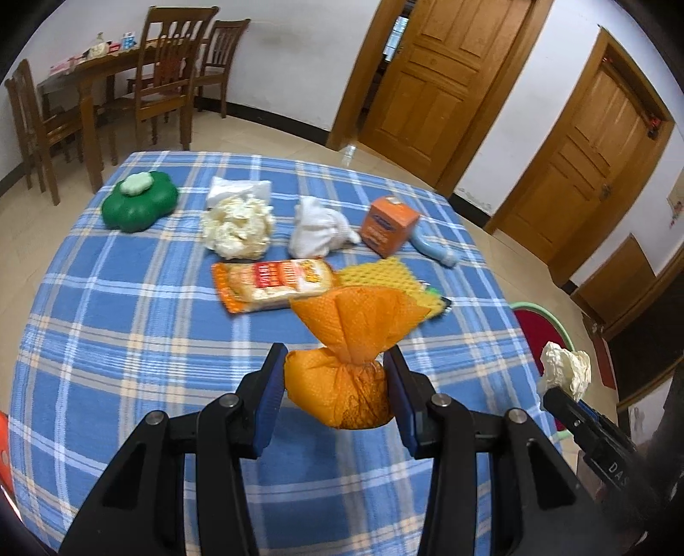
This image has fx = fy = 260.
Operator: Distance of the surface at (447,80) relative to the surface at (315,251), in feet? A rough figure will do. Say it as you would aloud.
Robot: seven feet
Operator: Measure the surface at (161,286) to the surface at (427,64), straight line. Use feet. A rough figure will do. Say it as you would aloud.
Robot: seven feet
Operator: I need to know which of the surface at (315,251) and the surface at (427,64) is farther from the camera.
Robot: the surface at (427,64)
